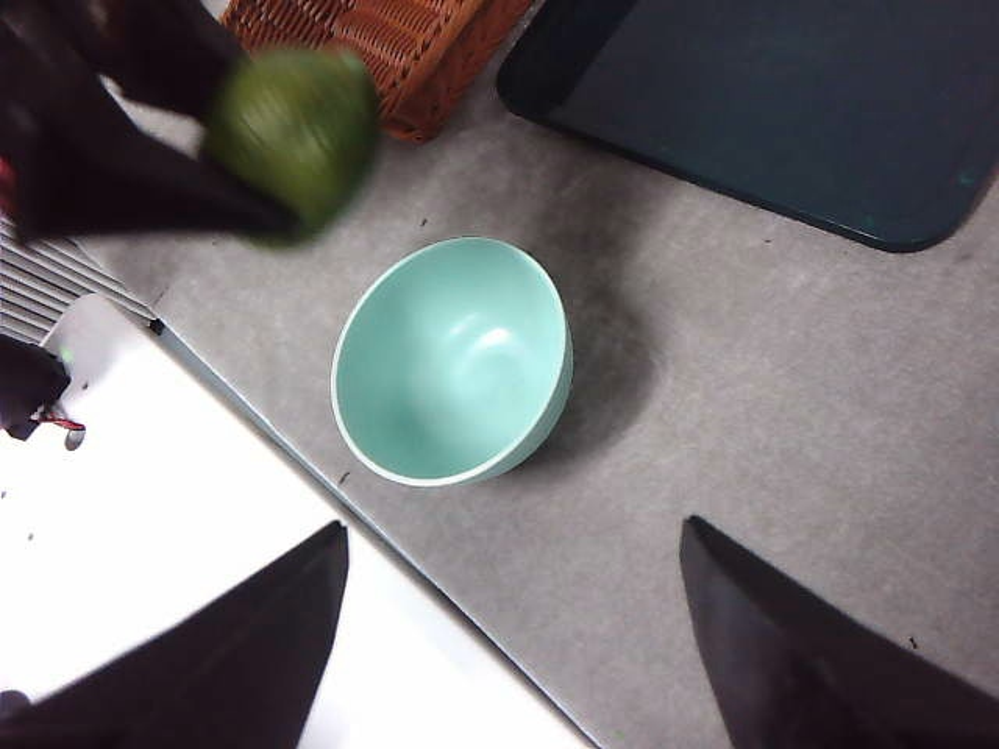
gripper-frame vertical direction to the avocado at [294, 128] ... up
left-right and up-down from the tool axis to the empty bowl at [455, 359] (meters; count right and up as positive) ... -0.03, -0.06
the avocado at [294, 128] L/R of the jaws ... left
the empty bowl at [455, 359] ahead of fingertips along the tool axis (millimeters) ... 250
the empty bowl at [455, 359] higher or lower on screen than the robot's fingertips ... higher
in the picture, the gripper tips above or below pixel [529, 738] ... above
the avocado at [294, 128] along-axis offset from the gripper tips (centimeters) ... 10
